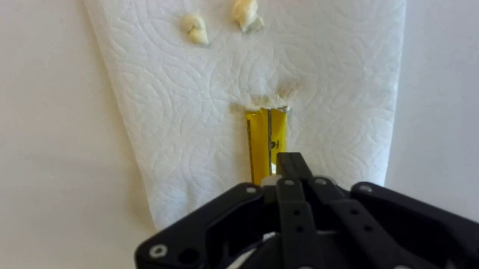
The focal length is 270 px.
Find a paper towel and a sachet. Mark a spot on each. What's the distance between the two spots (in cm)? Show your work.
Paper towel: at (179, 112), depth ~ 18.3 cm
Sachet: at (260, 145), depth ~ 18.9 cm
Gap across the image ~ 5.8 cm
Depth gap = 18.9 - 18.3 = 0.6 cm
Distance = sqrt(gap across the image**2 + depth gap**2) = sqrt(5.8**2 + 0.6**2) = 5.8 cm
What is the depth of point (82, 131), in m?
0.189
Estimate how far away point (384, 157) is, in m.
0.192
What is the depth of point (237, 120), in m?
0.186
